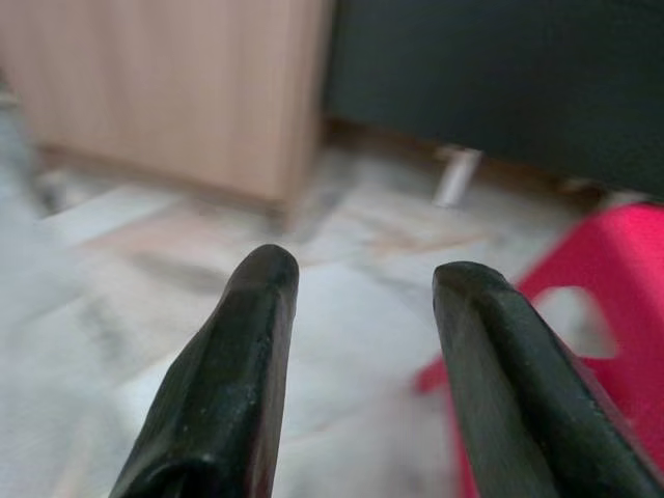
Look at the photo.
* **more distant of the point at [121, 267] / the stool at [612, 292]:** the point at [121, 267]
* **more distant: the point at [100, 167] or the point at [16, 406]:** the point at [100, 167]
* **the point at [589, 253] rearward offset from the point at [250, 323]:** 0.328 metres
